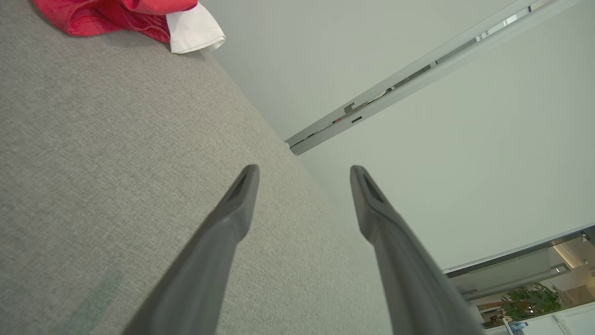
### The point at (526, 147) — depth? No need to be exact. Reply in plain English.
The distance between the lens and the point at (526, 147) is 73 centimeters.

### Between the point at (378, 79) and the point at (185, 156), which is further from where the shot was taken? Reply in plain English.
When the point at (185, 156) and the point at (378, 79) are compared by camera distance, the farther is the point at (378, 79).

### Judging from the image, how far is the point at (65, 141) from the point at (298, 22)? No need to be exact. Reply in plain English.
Measured point to point, the point at (65, 141) and the point at (298, 22) are 58 centimeters apart.

